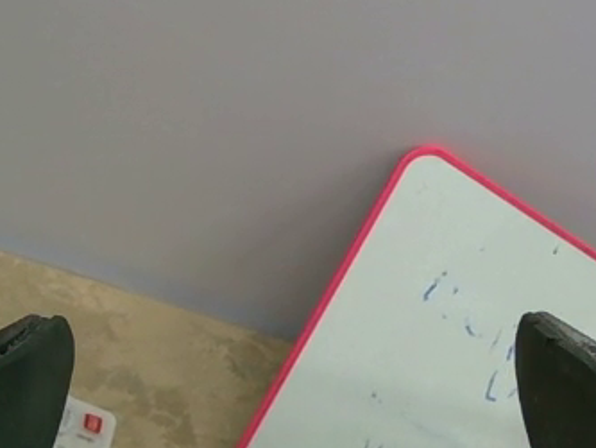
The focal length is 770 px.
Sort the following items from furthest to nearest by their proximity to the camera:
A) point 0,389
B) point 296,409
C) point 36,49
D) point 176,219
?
point 176,219, point 296,409, point 36,49, point 0,389

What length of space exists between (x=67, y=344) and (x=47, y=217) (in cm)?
42.0

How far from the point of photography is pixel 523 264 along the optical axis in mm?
551

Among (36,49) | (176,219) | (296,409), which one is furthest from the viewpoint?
(176,219)

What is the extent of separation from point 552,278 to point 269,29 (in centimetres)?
27.9

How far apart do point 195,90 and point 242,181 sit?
8.6cm

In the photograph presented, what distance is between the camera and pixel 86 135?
499 mm

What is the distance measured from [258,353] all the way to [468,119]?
0.28 m

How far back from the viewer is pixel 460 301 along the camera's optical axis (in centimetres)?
54.2

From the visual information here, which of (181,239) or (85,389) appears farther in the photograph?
(181,239)

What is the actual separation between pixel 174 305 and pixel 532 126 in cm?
31.4

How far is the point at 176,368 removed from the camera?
59.9cm

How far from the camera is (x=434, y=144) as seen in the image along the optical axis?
52.7cm

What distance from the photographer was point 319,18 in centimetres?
44.7

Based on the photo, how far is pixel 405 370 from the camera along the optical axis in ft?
1.77

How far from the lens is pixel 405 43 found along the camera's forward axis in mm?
465

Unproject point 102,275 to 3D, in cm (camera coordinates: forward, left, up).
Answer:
(60.3, 15.0, -3.9)

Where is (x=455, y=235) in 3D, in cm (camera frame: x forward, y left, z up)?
(53.2, -11.0, -0.8)

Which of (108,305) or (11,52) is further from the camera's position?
(108,305)

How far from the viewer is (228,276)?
62.2 cm

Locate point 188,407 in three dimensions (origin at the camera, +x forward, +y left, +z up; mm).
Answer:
(586, 82, -137)

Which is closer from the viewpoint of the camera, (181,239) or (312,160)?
(312,160)

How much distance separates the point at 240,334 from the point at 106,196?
0.19 metres
